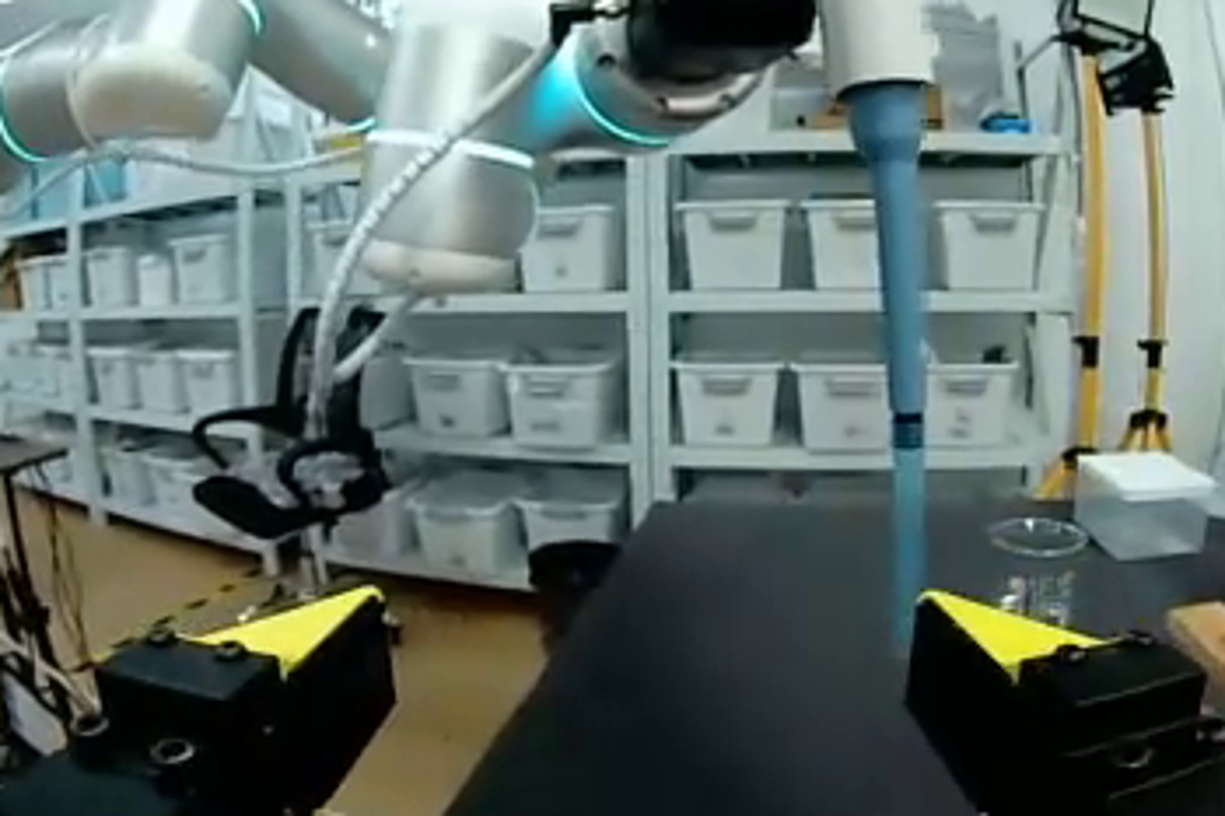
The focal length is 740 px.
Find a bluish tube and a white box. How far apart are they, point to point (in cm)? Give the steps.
Bluish tube: at (887, 110), depth ≈ 15.9 cm
White box: at (736, 239), depth ≈ 191.0 cm
Difference across the image ≈ 26.5 cm
Depth difference = 191.0 − 15.9 = 175.1 cm
Distance = √(difference across the image² + depth difference²) = √(26.5² + 175.1²) = 177.1 cm
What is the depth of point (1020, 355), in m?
2.163
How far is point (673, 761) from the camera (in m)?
0.338
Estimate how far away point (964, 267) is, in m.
1.809
